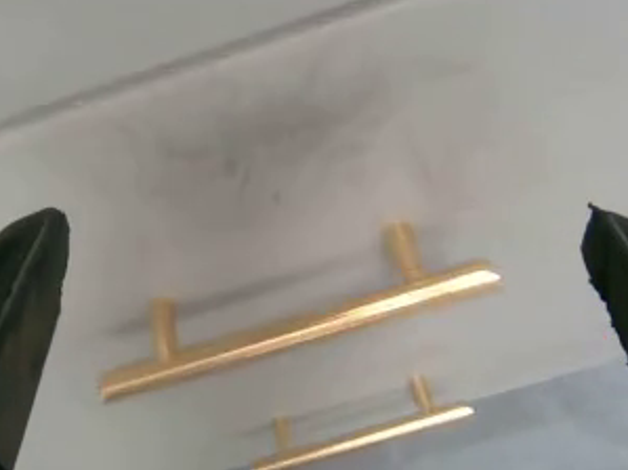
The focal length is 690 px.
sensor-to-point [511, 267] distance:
12.5 in.
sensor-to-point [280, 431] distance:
17.5 in.
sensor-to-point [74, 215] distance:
7.7 in.
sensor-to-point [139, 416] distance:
13.8 in.
